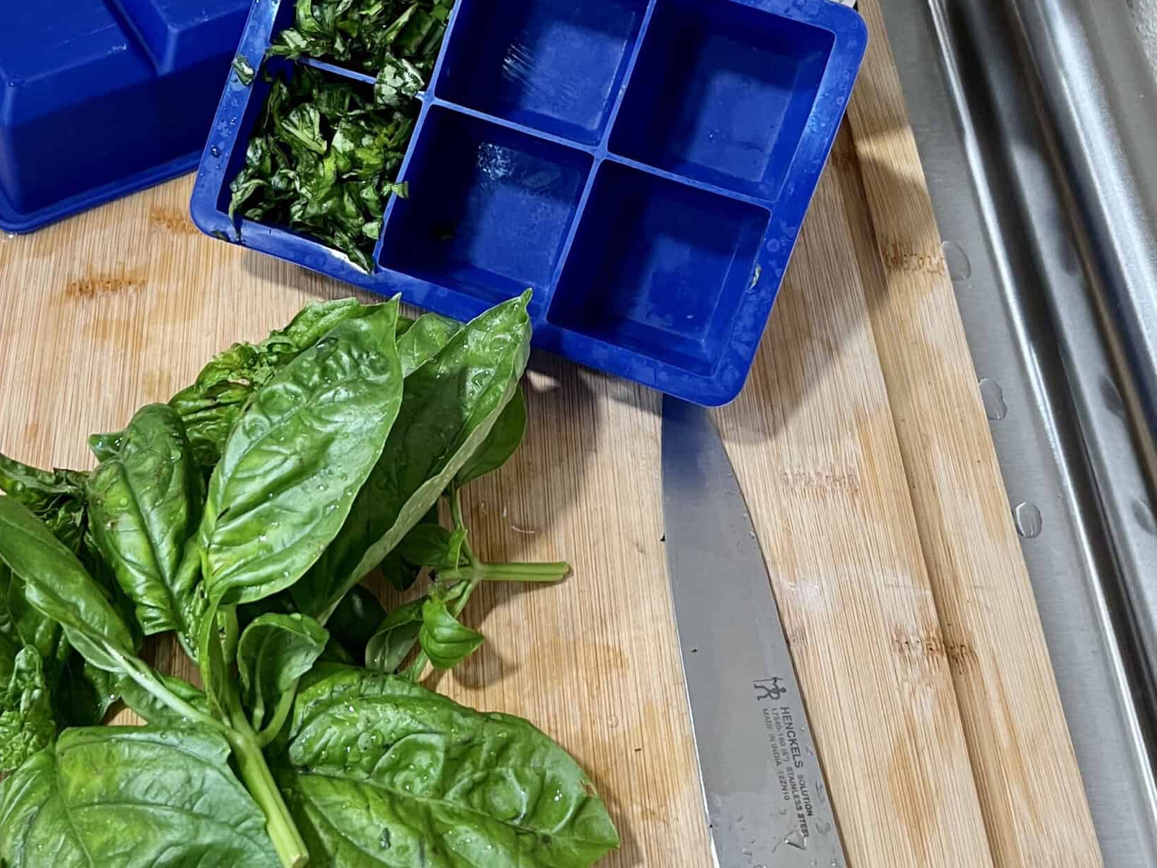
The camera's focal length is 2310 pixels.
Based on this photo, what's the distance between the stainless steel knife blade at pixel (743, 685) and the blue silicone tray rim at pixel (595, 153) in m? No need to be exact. 0.15 m
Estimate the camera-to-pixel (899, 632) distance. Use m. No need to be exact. 0.62 m
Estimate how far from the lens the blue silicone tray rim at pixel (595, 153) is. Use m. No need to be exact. 0.63 m
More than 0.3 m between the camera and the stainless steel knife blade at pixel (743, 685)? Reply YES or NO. YES
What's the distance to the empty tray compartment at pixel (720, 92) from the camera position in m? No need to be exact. 0.66 m
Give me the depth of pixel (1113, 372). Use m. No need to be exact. 0.70 m
